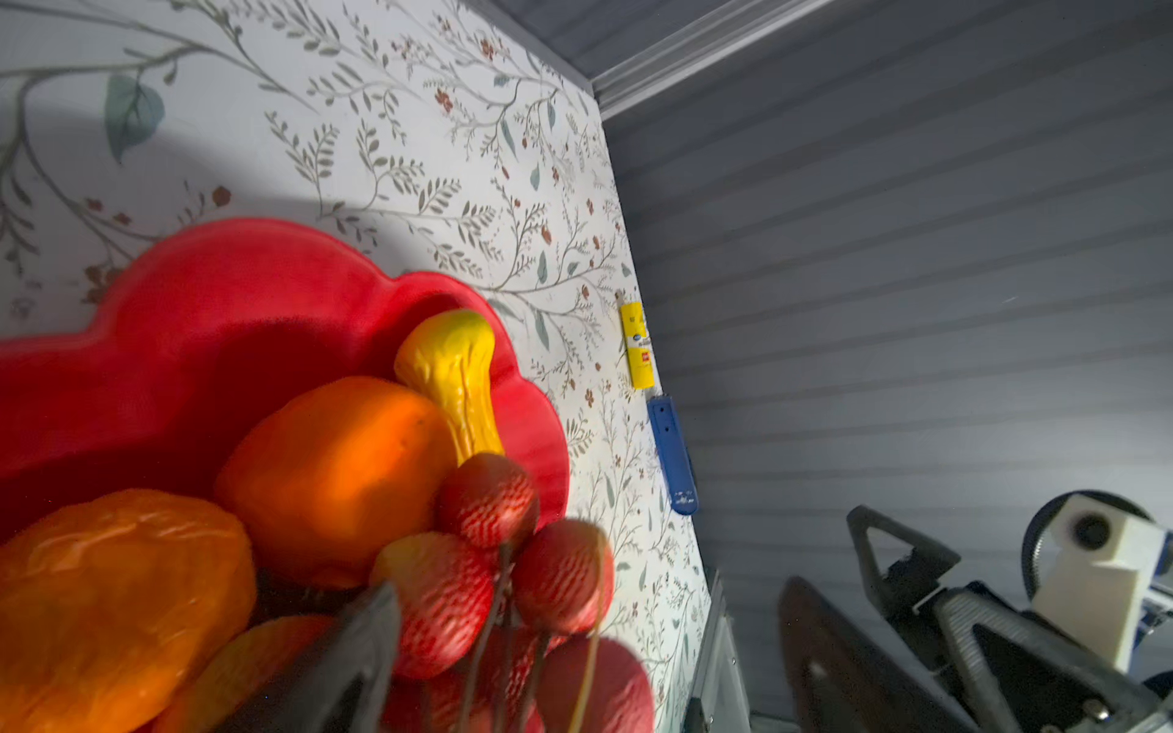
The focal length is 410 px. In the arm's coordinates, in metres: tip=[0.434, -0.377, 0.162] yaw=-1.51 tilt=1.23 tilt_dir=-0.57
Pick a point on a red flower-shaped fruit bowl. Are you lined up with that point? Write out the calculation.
Red flower-shaped fruit bowl: at (190, 305)
Going straight down, the gripper lands at: (447, 596)
Gap right in the picture ≈ -0.061 m
Gap up in the picture ≈ 0.074 m
Picture right, in the arm's axes = (cos(yaw), sin(yaw)) = (cos(-1.51), sin(-1.51)) = (0.061, -0.998)
Picture up, in the arm's axes = (-sin(yaw), cos(yaw)) = (0.998, 0.061)
Move = gap right * picture right + gap up * picture up = -0.061 * (0.061, -0.998) + 0.074 * (0.998, 0.061) = (0.070, 0.065) m
Goal = tip + move = (0.434, -0.377) + (0.070, 0.065) = (0.504, -0.312) m
Length of the move = sqrt(0.070^2 + 0.065^2) = 0.096 m
Lined up (within 0.02 m)? 0.096 >= 0.02, so no
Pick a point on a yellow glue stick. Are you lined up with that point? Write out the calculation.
Yellow glue stick: at (636, 347)
Going straight down, the gripper lands at: (447, 596)
Gap right in the picture ≈ 0.322 m
Gap up in the picture ≈ 0.222 m
Picture right, in the arm's axes = (cos(yaw), sin(yaw)) = (cos(-1.51), sin(-1.51)) = (0.061, -0.998)
Picture up, in the arm's axes = (-sin(yaw), cos(yaw)) = (0.998, 0.061)
Move = gap right * picture right + gap up * picture up = 0.322 * (0.061, -0.998) + 0.222 * (0.998, 0.061) = (0.241, -0.308) m
Goal = tip + move = (0.434, -0.377) + (0.241, -0.308) = (0.675, -0.685) m
Length of the move = sqrt(0.241^2 + (-0.308)^2) = 0.391 m
Lined up (within 0.02 m)? 0.391 >= 0.02, so no
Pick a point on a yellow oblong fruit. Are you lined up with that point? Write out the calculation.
Yellow oblong fruit: at (453, 374)
Going straight down, the gripper lands at: (447, 596)
Gap right in the picture ≈ 0.025 m
Gap up in the picture ≈ 0.080 m
Picture right, in the arm's axes = (cos(yaw), sin(yaw)) = (cos(-1.51), sin(-1.51)) = (0.061, -0.998)
Picture up, in the arm's axes = (-sin(yaw), cos(yaw)) = (0.998, 0.061)
Move = gap right * picture right + gap up * picture up = 0.025 * (0.061, -0.998) + 0.080 * (0.998, 0.061) = (0.081, -0.020) m
Goal = tip + move = (0.434, -0.377) + (0.081, -0.020) = (0.515, -0.397) m
Length of the move = sqrt(0.081^2 + (-0.020)^2) = 0.083 m
Lined up (within 0.02 m)? 0.083 >= 0.02, so no
